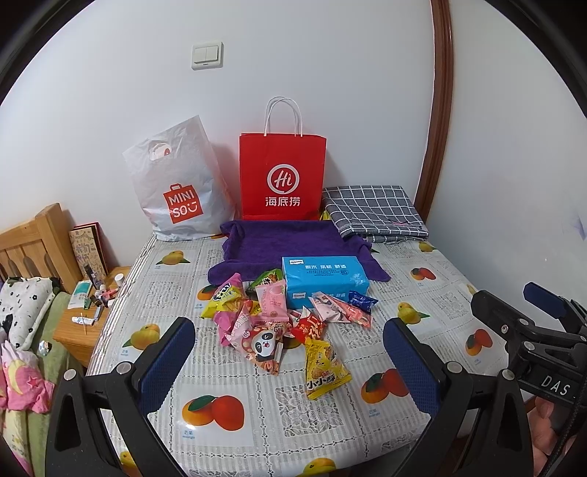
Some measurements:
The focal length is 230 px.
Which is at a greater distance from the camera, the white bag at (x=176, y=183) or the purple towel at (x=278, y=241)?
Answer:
the purple towel
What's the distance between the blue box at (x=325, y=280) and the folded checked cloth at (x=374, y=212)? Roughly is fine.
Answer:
~40 cm
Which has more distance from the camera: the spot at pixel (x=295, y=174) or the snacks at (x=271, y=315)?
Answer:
the spot at pixel (x=295, y=174)
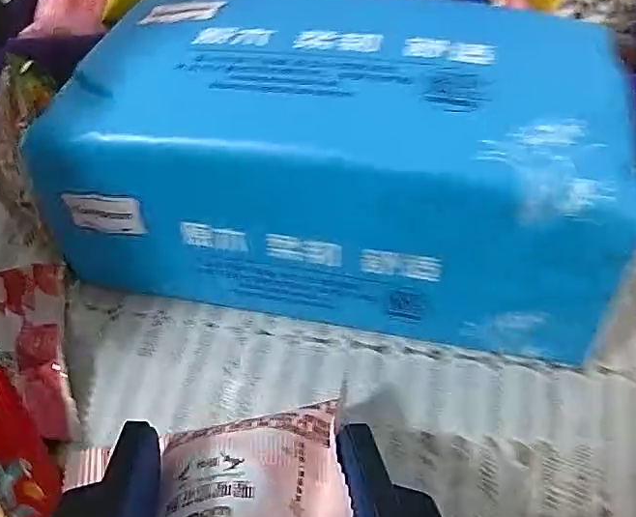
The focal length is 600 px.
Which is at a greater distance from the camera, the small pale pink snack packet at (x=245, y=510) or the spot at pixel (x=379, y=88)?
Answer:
the spot at pixel (x=379, y=88)
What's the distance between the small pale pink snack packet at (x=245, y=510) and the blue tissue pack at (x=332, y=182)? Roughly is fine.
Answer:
~7 cm
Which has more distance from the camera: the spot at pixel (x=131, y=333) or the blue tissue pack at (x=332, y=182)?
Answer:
the spot at pixel (x=131, y=333)
